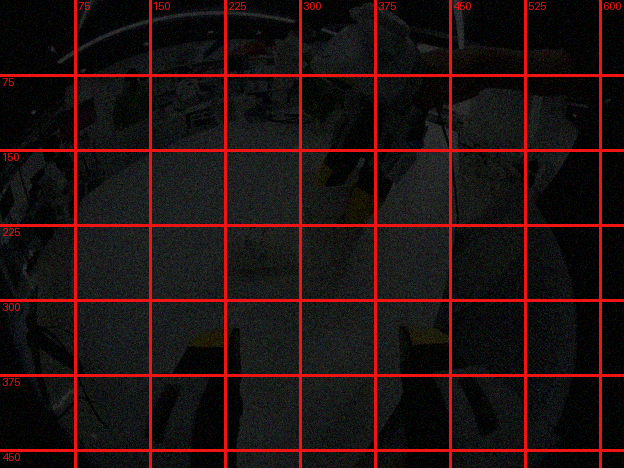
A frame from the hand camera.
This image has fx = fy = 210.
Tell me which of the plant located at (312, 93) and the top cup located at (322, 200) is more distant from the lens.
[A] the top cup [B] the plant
B
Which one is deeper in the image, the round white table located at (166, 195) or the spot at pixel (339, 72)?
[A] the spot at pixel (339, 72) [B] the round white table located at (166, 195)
B
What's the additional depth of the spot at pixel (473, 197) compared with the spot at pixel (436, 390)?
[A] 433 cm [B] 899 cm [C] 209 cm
C
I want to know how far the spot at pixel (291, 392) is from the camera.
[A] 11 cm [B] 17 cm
B
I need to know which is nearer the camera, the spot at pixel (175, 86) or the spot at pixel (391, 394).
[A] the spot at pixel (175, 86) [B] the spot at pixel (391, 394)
B
